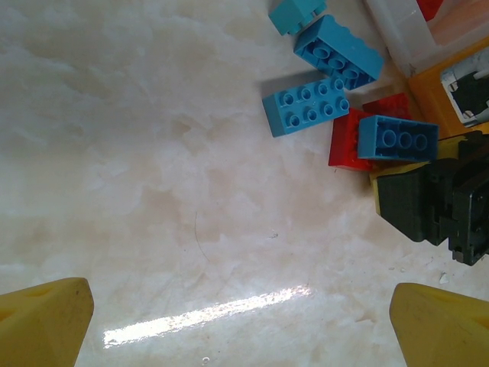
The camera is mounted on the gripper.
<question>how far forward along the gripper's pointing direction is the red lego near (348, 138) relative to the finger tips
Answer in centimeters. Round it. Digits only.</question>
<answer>17</answer>
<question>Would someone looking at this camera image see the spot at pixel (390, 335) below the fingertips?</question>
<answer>yes</answer>
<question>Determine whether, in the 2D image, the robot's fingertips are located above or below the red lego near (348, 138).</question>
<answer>below</answer>
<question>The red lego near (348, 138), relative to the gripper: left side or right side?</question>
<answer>right</answer>
